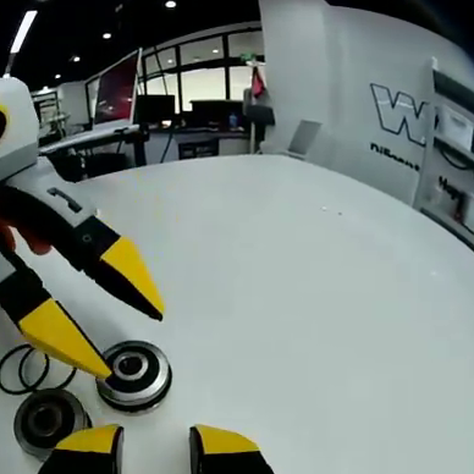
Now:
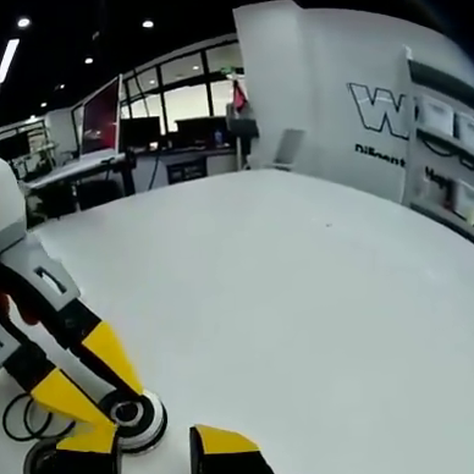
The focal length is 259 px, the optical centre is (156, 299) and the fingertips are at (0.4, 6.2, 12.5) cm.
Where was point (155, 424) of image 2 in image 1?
[159, 381]
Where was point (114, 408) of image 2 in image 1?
[117, 361]
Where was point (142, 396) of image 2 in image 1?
[149, 349]
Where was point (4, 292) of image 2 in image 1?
[9, 224]
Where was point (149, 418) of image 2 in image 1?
[153, 374]
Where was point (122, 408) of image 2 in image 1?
[126, 361]
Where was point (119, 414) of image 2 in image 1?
[122, 367]
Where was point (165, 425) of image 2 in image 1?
[169, 384]
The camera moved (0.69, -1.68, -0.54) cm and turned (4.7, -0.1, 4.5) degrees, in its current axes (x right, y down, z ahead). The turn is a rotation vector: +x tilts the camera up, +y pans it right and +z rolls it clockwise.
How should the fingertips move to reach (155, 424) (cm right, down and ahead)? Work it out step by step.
In image 1: (159, 381)
Lens distortion: too large to triangulate
Depth ≈ 13.5 cm
Right of the camera ≈ -0.1 cm
Down from the camera ≈ 7.1 cm
From the fingertips = (right, down, depth) - fingertips = (-0.1, 7.1, 13.5) - (0.4, 6.2, 12.5) = (-0.5, 0.9, 1.0) cm
Would the fingertips close on that exact spot? maybe
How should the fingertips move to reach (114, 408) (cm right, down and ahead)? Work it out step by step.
In image 1: (117, 361)
Lens distortion: too large to triangulate
Depth ≈ 14.2 cm
Right of the camera ≈ -2.5 cm
Down from the camera ≈ 6.4 cm
From the fingertips = (right, down, depth) - fingertips = (-2.5, 6.4, 14.2) - (0.4, 6.2, 12.5) = (-2.9, 0.2, 1.7) cm
Would the fingertips close on that exact spot? no
